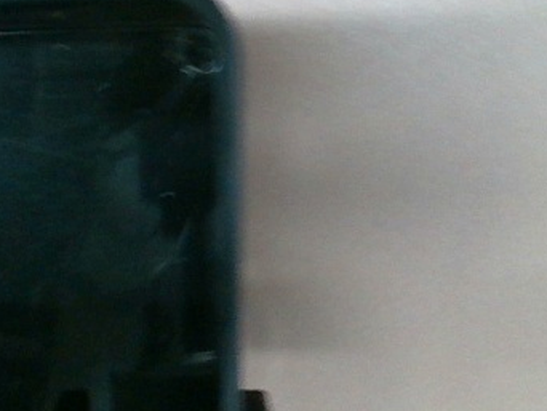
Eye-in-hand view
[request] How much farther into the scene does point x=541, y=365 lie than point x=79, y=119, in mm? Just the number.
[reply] 45
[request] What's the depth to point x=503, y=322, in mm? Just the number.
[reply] 230
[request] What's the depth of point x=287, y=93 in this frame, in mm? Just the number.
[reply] 206
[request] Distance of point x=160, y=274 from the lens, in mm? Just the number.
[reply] 209
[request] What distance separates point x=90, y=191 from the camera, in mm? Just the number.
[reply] 200
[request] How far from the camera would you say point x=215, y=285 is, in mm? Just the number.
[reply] 208
